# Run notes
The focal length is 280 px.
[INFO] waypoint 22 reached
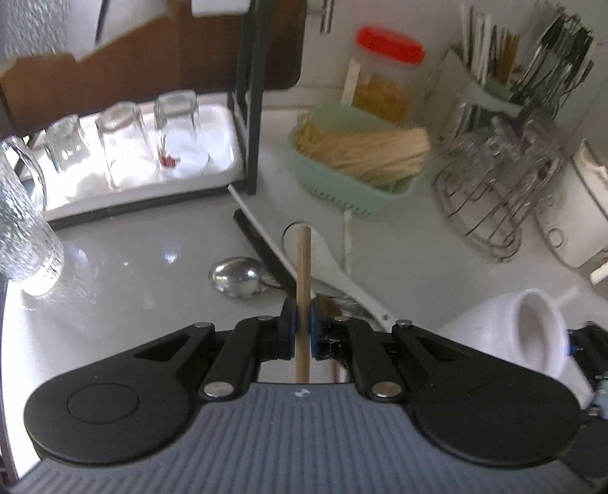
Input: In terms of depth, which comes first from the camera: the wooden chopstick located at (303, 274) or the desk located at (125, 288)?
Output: The wooden chopstick.
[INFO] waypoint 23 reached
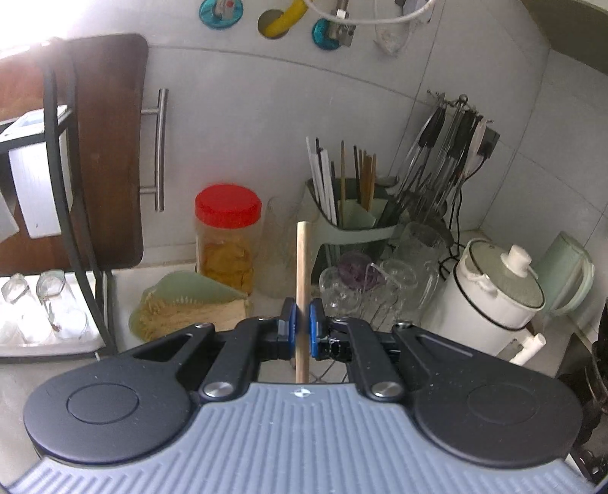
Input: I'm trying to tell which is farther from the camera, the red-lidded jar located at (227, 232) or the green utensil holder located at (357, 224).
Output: The green utensil holder.
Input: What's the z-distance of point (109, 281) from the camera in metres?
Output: 0.386 m.
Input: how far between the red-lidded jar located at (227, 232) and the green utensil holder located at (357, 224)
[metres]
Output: 0.221 m.
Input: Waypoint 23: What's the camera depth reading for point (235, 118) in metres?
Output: 0.372 m.
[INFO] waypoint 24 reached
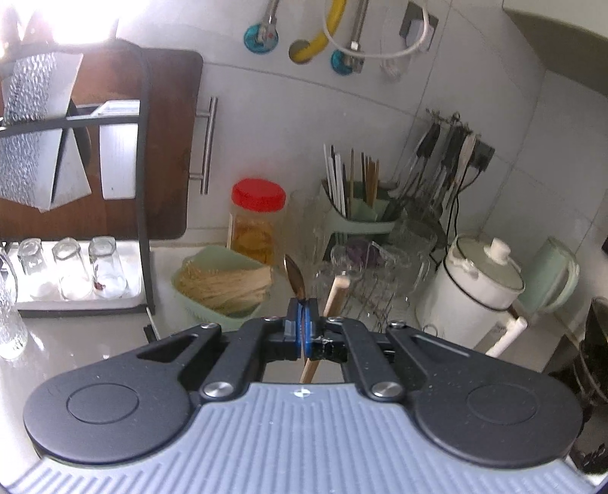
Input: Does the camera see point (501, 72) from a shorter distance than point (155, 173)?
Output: No.
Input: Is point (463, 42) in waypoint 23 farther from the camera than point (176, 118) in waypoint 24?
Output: Yes.
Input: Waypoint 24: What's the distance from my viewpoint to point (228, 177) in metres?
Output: 0.509 m.
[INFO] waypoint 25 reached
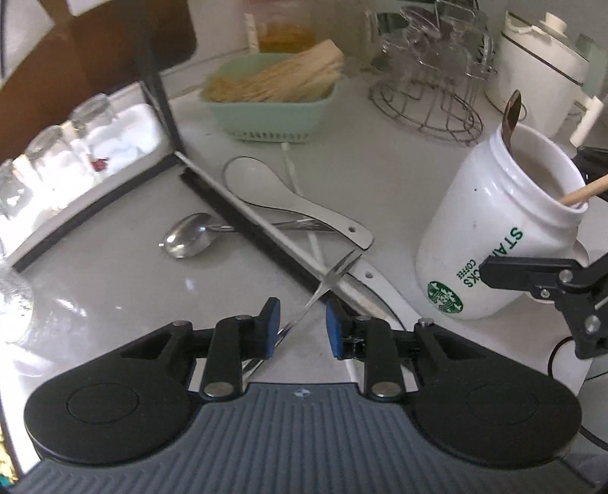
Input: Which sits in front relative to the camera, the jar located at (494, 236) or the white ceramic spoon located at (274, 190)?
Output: The jar.
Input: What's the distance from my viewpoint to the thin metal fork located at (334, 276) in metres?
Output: 0.206 m.
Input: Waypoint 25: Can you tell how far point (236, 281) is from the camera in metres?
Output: 0.211 m.
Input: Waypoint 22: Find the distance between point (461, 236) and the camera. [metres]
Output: 0.339 m.
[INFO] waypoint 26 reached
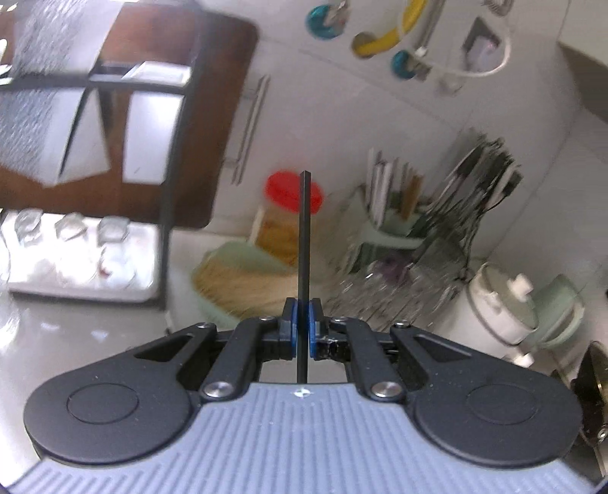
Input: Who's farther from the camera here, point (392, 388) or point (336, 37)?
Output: Point (336, 37).
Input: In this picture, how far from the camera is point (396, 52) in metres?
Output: 0.384 m.
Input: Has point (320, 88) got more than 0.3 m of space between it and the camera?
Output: Yes.
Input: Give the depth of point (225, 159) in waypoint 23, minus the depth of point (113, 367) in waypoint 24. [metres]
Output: 0.346 m.
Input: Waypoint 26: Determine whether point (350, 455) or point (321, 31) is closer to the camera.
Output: Point (350, 455).
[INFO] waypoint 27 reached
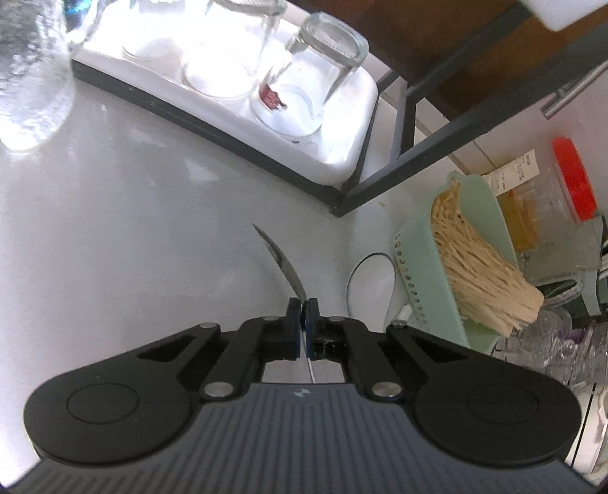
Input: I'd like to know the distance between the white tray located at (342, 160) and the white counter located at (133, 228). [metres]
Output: 0.158 m.
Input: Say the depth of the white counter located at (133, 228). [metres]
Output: 0.158 m.
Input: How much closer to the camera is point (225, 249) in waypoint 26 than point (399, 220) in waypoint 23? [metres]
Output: 0.082 m.
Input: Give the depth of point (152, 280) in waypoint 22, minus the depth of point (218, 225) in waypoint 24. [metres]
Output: -0.323 m.
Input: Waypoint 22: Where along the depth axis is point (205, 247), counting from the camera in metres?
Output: 0.270 m.
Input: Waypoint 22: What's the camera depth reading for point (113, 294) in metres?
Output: 0.224 m.
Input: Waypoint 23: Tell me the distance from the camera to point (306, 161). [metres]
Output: 0.470 m.
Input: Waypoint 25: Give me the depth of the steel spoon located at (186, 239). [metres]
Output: 0.227 m.
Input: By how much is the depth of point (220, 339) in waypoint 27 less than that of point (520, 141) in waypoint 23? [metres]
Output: 0.686 m.
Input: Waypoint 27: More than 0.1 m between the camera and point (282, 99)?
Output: Yes.
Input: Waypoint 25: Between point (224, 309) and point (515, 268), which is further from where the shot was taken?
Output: Point (224, 309).
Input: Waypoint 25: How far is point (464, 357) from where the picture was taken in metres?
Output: 0.073 m.
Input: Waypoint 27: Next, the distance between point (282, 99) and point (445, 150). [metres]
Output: 0.124 m.
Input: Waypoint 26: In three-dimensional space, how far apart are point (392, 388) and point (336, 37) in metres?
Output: 0.441 m.
